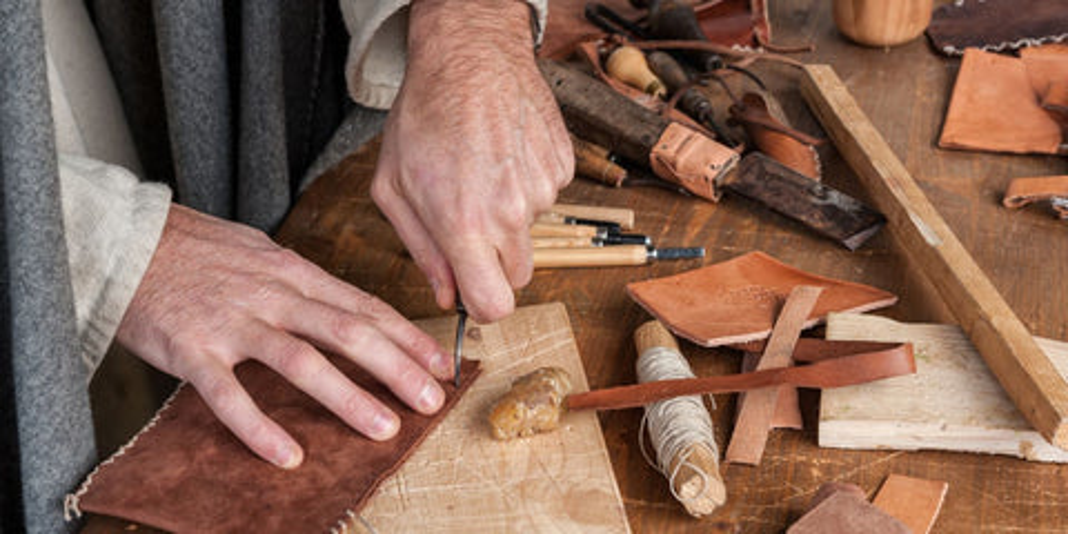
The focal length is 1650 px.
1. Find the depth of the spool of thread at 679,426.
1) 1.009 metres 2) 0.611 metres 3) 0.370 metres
1
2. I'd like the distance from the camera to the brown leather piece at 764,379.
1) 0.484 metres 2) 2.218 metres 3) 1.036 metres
3
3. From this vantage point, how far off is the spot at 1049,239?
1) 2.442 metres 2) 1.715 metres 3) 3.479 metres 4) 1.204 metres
4
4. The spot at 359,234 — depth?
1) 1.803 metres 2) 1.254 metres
2
